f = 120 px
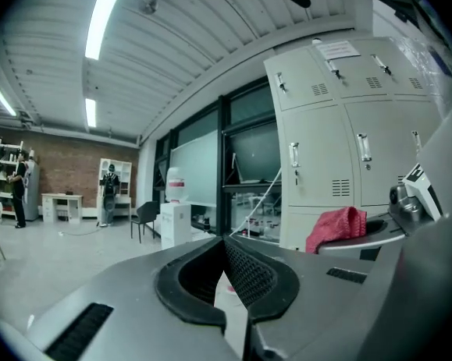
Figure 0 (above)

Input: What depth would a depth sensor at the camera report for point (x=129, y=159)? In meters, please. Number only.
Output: 3.15
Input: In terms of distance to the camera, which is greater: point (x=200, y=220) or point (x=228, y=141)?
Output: point (x=200, y=220)
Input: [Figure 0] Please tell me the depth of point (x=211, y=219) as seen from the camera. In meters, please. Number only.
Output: 1.85
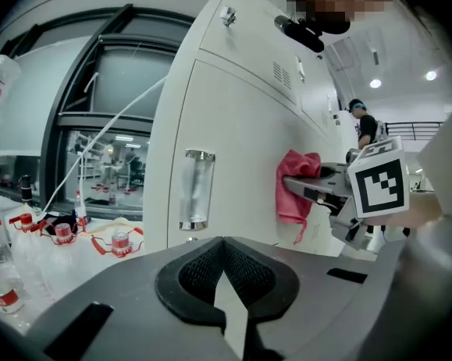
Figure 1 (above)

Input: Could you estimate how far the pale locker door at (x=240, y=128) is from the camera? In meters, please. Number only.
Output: 0.18
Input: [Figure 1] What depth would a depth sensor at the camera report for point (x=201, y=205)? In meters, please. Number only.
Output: 0.16
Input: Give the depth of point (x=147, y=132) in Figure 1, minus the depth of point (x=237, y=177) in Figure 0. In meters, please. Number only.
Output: -1.05
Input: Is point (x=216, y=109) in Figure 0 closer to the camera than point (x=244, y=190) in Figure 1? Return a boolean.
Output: False
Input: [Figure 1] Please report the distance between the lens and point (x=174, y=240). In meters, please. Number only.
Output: 0.14
